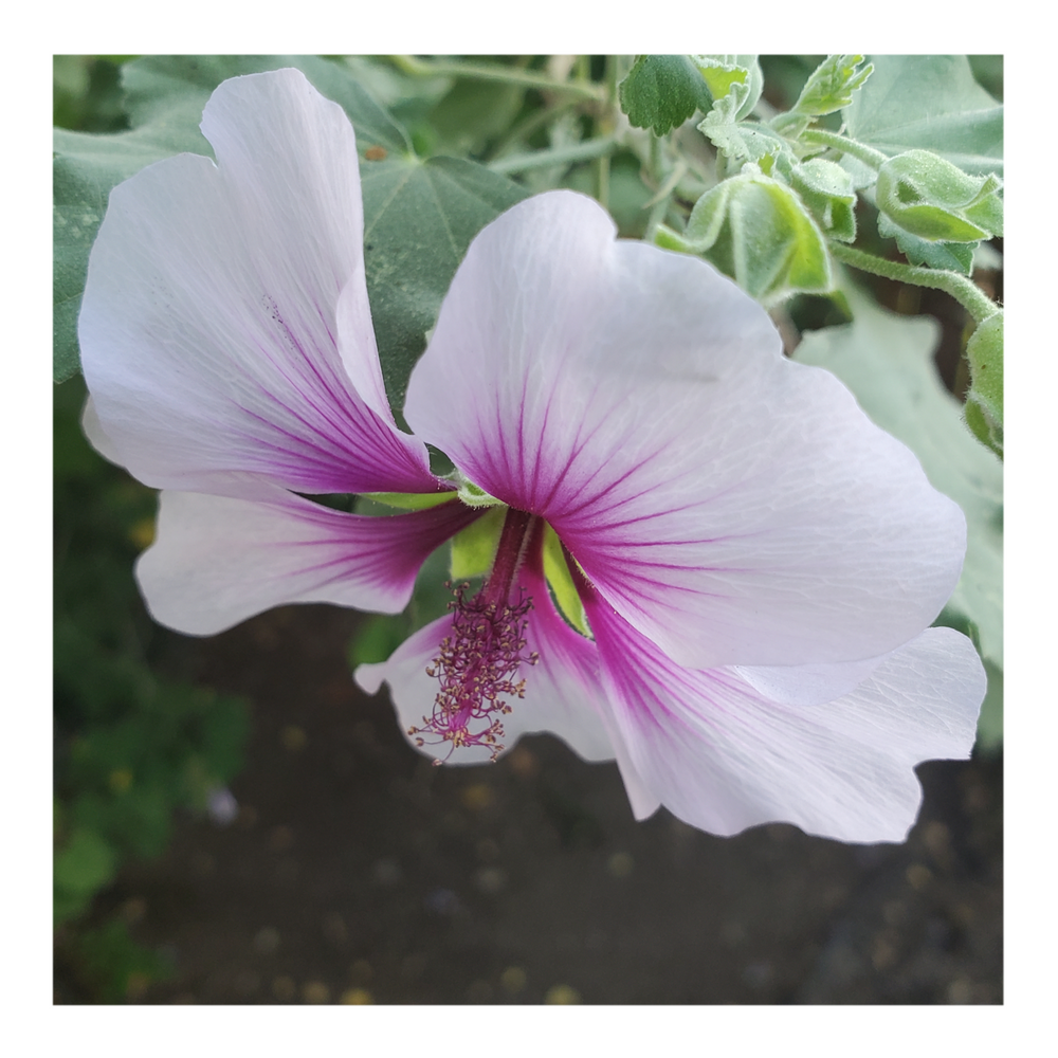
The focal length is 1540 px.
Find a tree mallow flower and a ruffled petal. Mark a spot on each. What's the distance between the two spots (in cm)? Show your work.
Tree mallow flower: pixel (568, 463), depth ≈ 10.8 cm
Ruffled petal: pixel (679, 445), depth ≈ 10.1 cm
Gap in the image plane ≈ 0.7 cm
Depth gap = 10.8 − 10.1 = 0.7 cm
Total distance = √(gap in the image plane² + depth gap²) = √(0.7² + 0.7²) = 1.0 cm
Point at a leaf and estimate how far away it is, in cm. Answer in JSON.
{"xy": [388, 174], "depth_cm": 13.2}
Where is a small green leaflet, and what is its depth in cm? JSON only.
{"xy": [662, 92], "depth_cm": 11.8}
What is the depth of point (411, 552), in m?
0.134
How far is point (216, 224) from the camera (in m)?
0.105
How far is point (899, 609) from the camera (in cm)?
10.2
